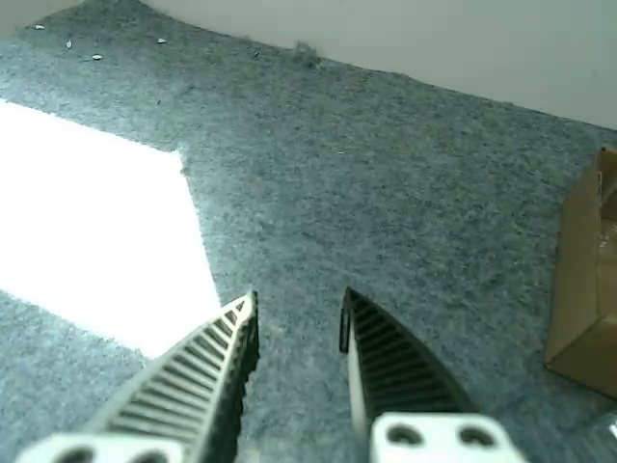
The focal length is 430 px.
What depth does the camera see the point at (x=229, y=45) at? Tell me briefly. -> 42.6 cm from the camera.
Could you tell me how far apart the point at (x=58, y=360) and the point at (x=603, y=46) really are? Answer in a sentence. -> I'd say 46.9 cm.
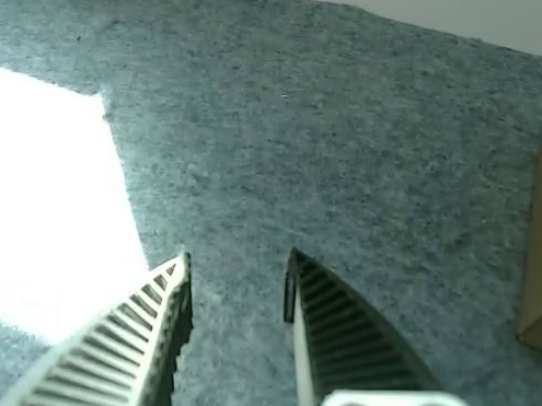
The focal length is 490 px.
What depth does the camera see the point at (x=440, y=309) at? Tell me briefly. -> 22.2 cm from the camera.
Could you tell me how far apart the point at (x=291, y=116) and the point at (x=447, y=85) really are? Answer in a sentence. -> I'd say 11.0 cm.
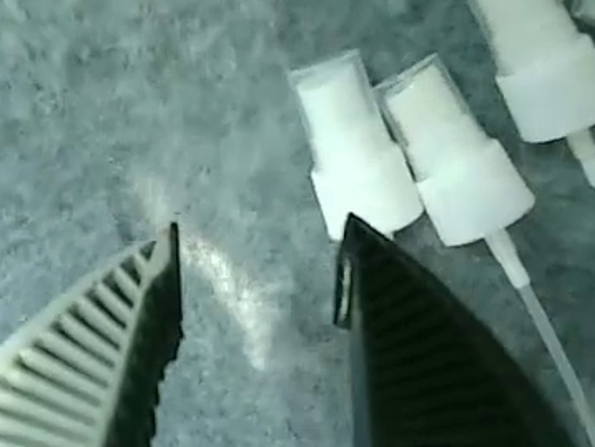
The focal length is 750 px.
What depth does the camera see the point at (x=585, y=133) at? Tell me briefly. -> 17.5 cm from the camera.
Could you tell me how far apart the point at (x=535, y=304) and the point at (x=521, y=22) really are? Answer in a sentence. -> I'd say 7.0 cm.
